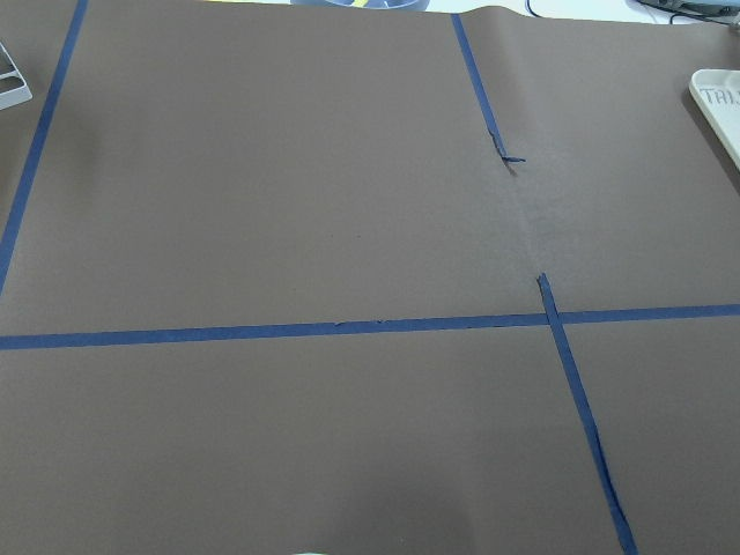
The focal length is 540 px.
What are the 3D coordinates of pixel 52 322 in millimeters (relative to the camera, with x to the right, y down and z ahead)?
(-216, 28, 365)

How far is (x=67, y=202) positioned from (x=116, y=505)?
236 millimetres

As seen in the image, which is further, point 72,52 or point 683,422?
point 72,52

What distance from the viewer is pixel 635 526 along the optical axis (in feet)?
1.109

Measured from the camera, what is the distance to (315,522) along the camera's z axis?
318mm

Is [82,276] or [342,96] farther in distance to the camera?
[342,96]

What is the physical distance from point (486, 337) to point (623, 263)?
0.148 metres

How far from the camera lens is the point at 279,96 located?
0.509 m

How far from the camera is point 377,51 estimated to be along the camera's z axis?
56.2 cm

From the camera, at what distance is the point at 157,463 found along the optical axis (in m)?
0.326

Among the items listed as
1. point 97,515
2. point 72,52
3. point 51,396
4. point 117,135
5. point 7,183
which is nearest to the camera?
point 97,515

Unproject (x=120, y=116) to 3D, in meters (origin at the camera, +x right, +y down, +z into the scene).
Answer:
(-0.220, -0.145, 0.472)

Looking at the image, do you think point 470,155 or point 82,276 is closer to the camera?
point 82,276

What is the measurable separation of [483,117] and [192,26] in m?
0.311

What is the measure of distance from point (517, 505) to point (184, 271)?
28.0cm

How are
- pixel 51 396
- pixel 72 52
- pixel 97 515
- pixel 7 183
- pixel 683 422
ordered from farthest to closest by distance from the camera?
pixel 72 52 → pixel 7 183 → pixel 683 422 → pixel 51 396 → pixel 97 515

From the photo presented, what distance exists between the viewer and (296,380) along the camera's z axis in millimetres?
363

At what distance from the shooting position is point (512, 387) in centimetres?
37.9

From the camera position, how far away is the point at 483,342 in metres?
0.395

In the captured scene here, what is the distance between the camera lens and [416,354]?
38.4 cm

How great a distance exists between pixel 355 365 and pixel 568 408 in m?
0.152

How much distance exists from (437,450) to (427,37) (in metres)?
0.444

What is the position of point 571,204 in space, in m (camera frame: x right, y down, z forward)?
(0.179, -0.068, 0.479)
